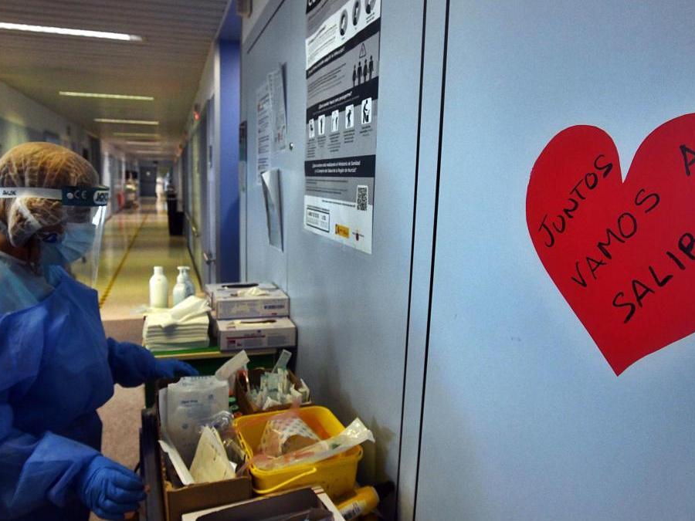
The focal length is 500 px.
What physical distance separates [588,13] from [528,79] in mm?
115

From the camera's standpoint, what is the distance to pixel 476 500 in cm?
86

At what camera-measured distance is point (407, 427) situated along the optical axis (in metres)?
1.12

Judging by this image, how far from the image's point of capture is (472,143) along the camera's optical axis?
0.84 metres

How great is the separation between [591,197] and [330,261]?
3.36 feet

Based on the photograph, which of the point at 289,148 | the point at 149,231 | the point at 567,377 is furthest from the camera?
the point at 149,231

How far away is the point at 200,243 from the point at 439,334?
5.77 meters

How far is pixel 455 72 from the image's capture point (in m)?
0.89

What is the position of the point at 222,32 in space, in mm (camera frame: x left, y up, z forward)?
(947, 1718, 3689)

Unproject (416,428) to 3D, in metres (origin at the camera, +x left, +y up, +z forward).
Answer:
(-0.15, -0.36, 1.08)

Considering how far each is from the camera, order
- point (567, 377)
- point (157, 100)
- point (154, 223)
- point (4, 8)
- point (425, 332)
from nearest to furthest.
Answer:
point (567, 377) < point (425, 332) < point (4, 8) < point (157, 100) < point (154, 223)

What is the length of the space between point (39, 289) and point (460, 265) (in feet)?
3.74

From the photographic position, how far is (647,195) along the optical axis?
559 mm

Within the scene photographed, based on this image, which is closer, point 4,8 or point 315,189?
point 315,189

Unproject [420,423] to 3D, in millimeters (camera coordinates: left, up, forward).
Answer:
(-152, -344, 1059)

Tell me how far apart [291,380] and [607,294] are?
1.19m

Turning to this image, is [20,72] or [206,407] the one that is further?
[20,72]

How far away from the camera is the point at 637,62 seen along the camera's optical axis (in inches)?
22.1

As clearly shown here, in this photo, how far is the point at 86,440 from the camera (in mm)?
1413

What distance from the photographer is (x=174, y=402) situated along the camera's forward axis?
1.27 m

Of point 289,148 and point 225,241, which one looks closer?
point 289,148

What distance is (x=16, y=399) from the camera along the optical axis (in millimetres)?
1171

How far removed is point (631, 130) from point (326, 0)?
1.19m
